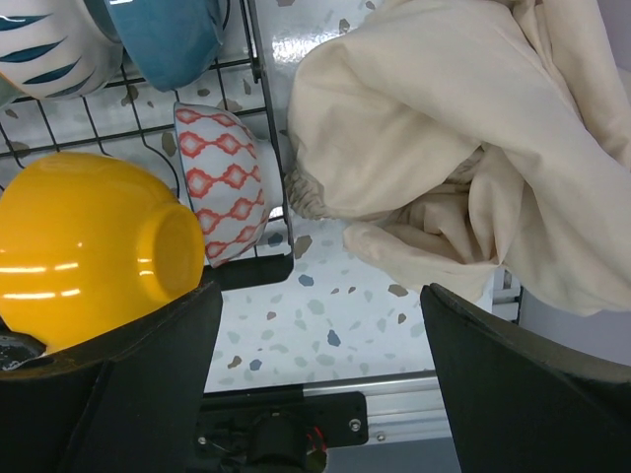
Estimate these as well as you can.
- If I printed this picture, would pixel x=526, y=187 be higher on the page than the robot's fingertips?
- Yes
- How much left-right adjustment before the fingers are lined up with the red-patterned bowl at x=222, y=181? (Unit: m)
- Left by 0.059 m
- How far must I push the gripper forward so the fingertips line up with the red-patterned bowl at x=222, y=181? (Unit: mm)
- 92 mm
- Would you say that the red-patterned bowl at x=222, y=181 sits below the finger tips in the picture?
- No
